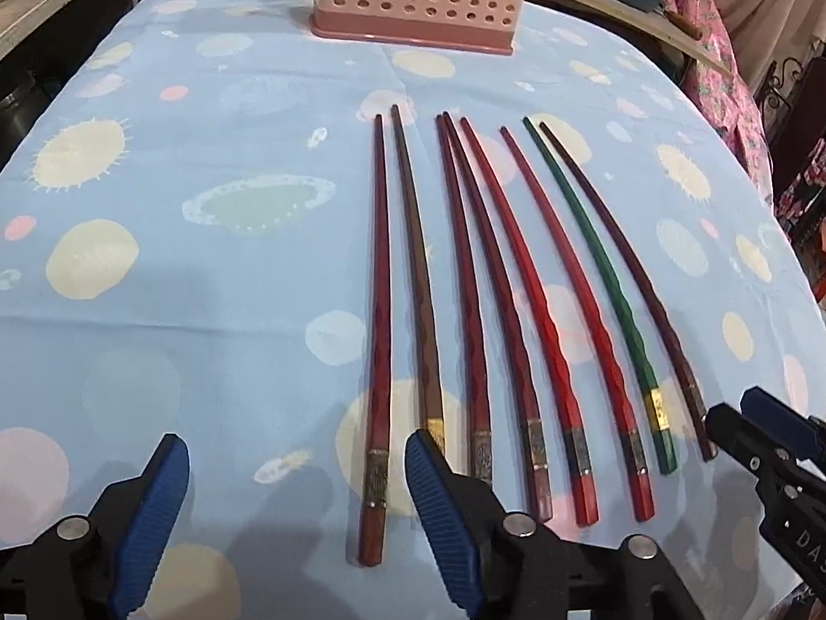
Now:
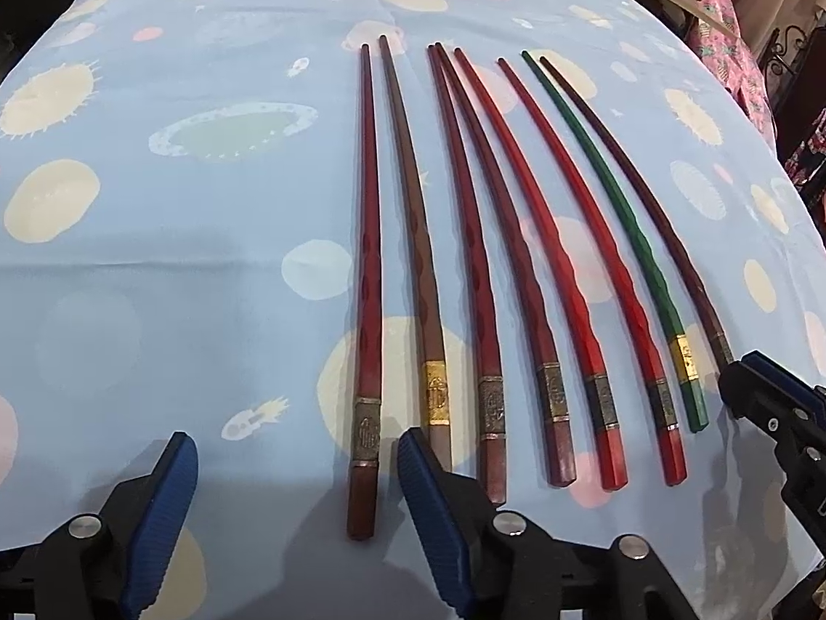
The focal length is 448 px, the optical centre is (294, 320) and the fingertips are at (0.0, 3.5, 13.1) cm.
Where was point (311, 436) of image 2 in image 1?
[330, 481]
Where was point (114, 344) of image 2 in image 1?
[157, 399]
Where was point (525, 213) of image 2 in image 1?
[518, 282]
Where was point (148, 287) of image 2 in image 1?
[186, 349]
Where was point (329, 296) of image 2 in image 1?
[346, 361]
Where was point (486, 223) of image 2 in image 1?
[482, 293]
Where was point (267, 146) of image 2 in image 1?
[290, 219]
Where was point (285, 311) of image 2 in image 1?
[308, 375]
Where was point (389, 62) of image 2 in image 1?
[400, 132]
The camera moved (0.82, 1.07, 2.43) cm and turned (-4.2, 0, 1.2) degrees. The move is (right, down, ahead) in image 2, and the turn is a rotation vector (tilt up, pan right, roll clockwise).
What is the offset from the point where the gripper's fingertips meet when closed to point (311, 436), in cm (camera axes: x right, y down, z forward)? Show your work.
Same point in image 1: (330, 481)
Lens distortion: small
With the camera's turn undone = (330, 481) rotated by (4.2, 0, -1.2) degrees = (332, 444)
Shift in x = 332 - 311 = 21 px
Pixels from centre = 332 - 294 = 38 px
Depth = (focal length * move right - pixels from centre * move ahead) / shift = (448 * 0.82 - 38 * 2.43) / 21 = (367.36 - 92.34) / 21 = 275.02 / 21 = 13.1 cm
Right of the camera = (x - centre x) * depth / focal length = (311 - 294) * 13.1 / 448 = 0.5 cm
Down from the camera = (y - centre y) * depth / focal length = (436 - 320) * 13.1 / 448 = 3.4 cm
From the fingertips = (right, down, depth) - fingertips = (0.5, 3.4, 13.1) - (0.0, 3.5, 13.1) = (0.5, -0.1, 0.0) cm
Between the fingers? yes
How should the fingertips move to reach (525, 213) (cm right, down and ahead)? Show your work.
Same point in image 1: (518, 282)
Lens distortion: too large to triangulate
Estimated depth ≈ 16.3 cm
Right of the camera ≈ 9.5 cm
Down from the camera ≈ -4.4 cm
From the fingertips = (right, down, depth) - fingertips = (9.5, -4.4, 16.3) - (0.0, 3.5, 13.1) = (9.5, -7.9, 3.2) cm
Between the fingers? no
